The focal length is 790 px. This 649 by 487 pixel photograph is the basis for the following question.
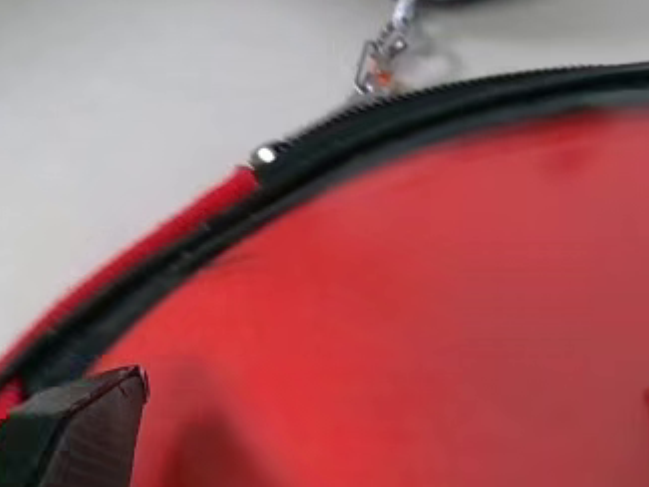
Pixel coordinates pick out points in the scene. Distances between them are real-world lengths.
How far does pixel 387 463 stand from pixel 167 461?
1.17 inches

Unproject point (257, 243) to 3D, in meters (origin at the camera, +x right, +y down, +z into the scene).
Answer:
(-0.010, 0.000, 0.124)

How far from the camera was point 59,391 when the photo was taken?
8.8 cm

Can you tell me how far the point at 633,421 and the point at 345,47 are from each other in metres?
0.109

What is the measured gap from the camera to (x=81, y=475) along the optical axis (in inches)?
3.02

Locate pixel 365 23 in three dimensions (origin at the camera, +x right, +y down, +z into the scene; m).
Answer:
(0.009, -0.049, 0.184)

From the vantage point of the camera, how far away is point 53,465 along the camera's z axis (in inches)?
2.77

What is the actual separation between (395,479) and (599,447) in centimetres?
2.6

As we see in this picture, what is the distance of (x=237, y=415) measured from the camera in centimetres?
10.7

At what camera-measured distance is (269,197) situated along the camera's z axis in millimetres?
128

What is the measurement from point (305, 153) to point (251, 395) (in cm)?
4.3

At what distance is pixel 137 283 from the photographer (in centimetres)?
12.1

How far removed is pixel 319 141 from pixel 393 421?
0.165ft

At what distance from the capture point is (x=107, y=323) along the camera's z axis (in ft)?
0.389

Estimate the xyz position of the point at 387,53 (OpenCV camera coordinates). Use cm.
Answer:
(1.4, -4.1, 17.5)

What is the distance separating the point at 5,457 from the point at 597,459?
0.070m

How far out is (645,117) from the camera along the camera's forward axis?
135 mm

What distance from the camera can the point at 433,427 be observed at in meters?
0.103
